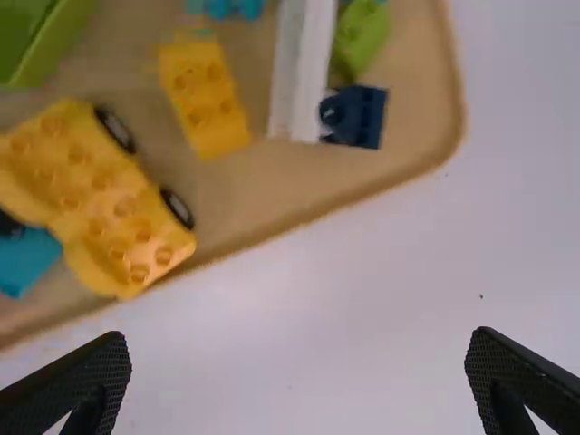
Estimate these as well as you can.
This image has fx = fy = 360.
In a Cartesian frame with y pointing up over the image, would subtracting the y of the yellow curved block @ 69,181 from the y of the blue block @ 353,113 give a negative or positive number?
Positive.
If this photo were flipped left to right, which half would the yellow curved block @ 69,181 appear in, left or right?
Right.
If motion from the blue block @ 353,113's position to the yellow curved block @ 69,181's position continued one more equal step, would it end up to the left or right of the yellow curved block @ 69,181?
Left.
